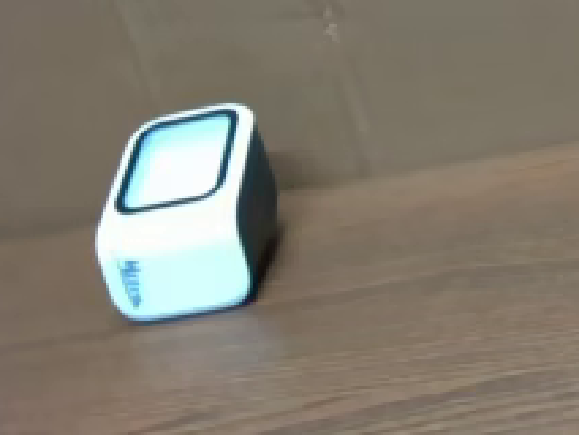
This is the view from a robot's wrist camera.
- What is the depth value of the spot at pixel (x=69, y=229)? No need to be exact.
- 75 cm
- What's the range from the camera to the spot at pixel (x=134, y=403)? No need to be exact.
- 50 cm
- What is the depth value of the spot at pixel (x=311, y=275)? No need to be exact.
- 55 cm
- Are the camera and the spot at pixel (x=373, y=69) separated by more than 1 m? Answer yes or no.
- no
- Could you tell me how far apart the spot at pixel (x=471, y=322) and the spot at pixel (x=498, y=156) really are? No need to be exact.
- 20 cm
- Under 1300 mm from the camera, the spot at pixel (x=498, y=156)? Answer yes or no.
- yes
